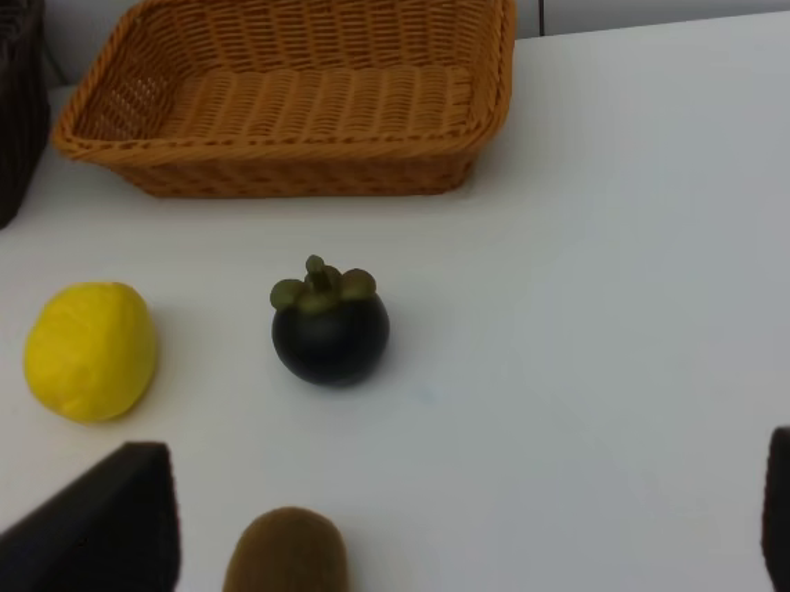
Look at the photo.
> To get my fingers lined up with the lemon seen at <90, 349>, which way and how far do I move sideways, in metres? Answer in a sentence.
For the fingers to line up with the lemon seen at <90, 349>, the hand should shift 0.179 metres to the left.
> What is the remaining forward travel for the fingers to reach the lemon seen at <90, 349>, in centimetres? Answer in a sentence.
The axial distance from the jaws to the lemon seen at <90, 349> is 27.7 centimetres.
